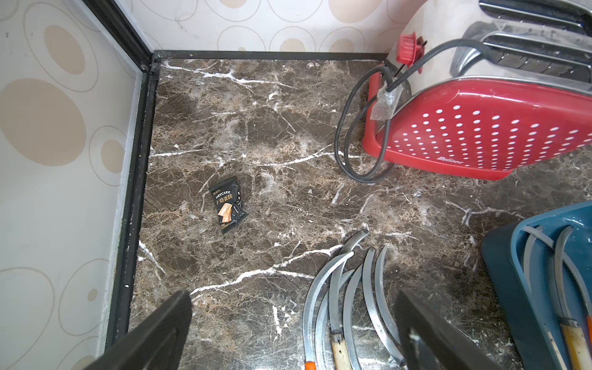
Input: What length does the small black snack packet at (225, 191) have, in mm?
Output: 77 millimeters.
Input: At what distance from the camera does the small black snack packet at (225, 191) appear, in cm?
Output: 35.0 centimeters.
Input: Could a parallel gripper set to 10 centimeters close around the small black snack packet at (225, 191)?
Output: Yes.
